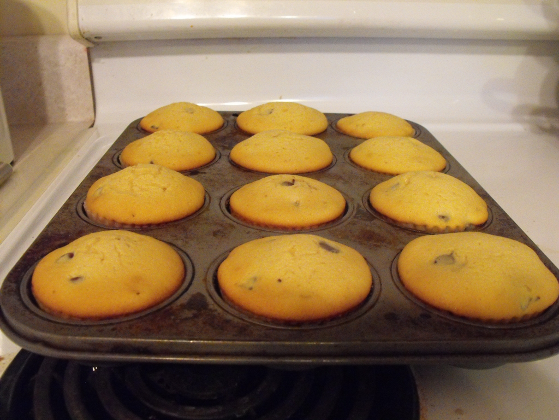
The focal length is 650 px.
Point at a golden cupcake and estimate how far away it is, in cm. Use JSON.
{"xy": [295, 278], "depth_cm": 28.0}
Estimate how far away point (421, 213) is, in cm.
33.5
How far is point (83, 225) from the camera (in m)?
0.324
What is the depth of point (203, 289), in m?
0.282
